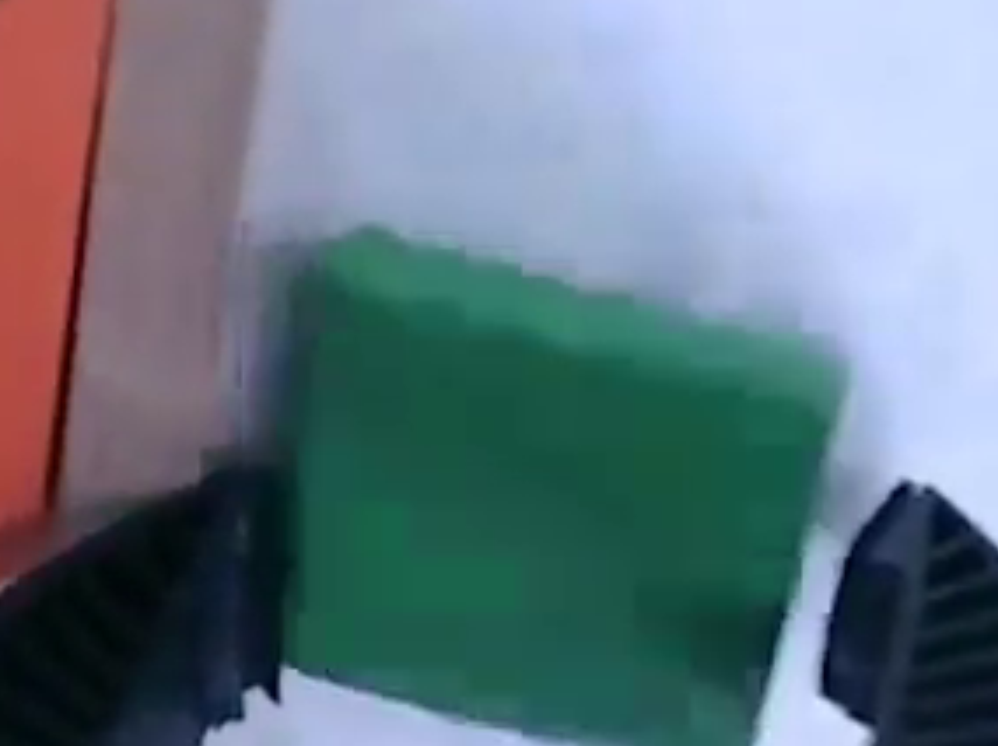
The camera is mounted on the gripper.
Operator: Check whether the width of the green square block near x=551, y=492 is under 1 inch. Answer yes or no.
Robot: No
Operator: Depth estimate for the green square block near x=551, y=492, please.
Robot: 4.9 inches
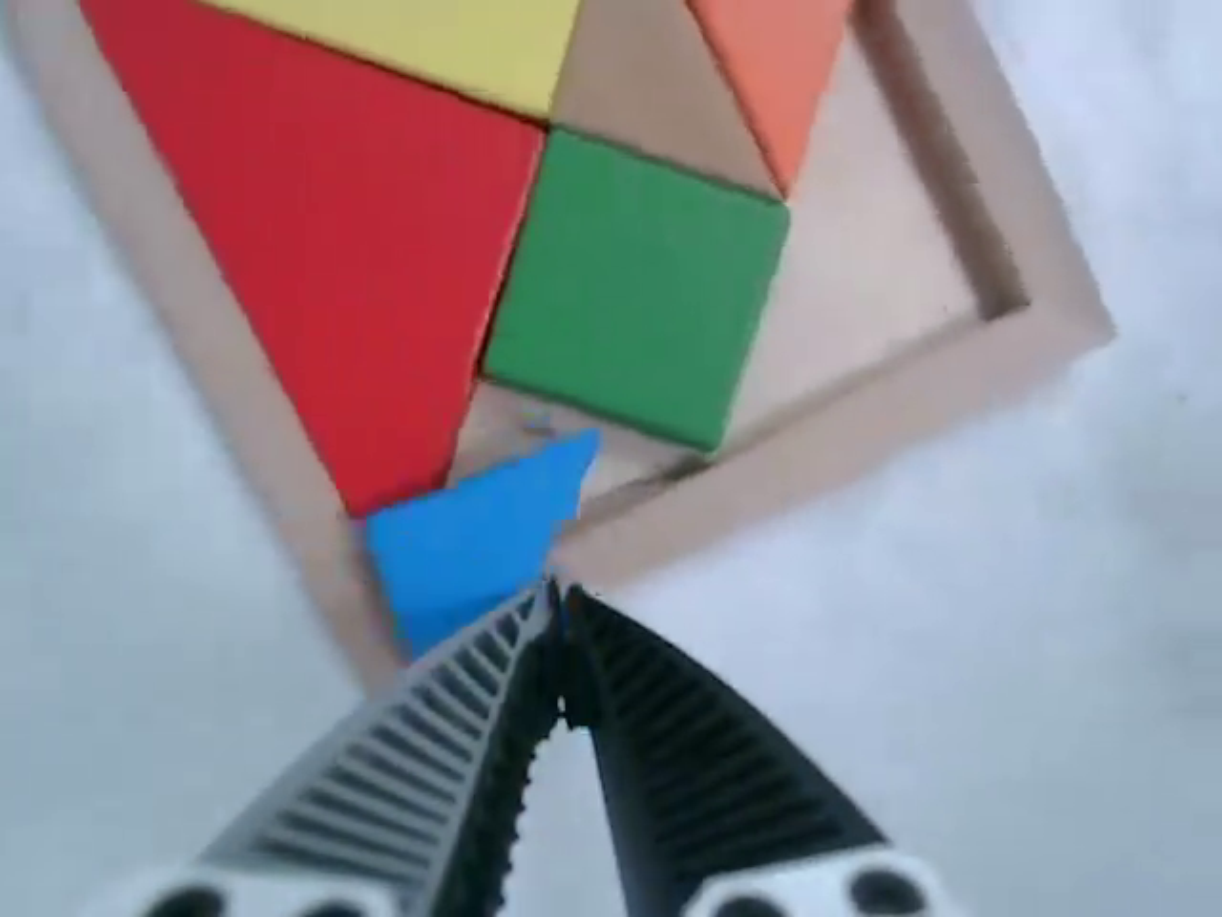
Operator: Check whether the width of the green square near x=634, y=287 is under 2 inches. Answer yes or no.
Robot: Yes
Operator: Depth estimate for the yellow triangle near x=430, y=39, please.
Robot: 4.4 inches
